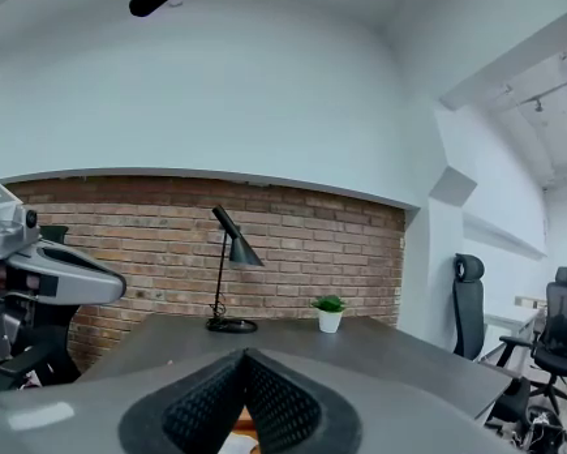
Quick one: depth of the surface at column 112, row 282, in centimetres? 12.7
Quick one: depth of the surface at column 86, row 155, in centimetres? 63.7
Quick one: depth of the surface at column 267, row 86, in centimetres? 95.1
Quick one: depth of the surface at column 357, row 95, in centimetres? 113.0
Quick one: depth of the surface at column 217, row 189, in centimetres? 93.6
